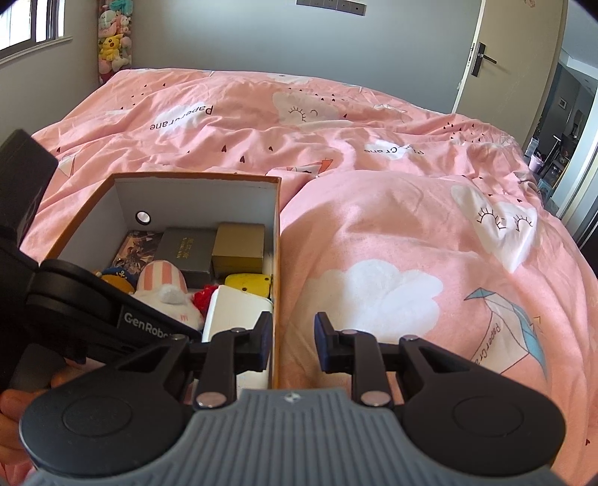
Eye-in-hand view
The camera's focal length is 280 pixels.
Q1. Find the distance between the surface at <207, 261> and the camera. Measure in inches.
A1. Estimated at 12.3 in.

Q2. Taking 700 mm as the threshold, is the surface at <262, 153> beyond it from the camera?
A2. No.

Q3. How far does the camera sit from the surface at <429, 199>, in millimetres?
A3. About 353 mm.

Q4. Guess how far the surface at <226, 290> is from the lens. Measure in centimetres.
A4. Roughly 23.8 cm from the viewpoint.

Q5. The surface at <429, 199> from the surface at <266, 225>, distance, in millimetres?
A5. roughly 226 mm

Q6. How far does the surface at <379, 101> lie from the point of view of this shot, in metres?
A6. Its depth is about 0.876 m.

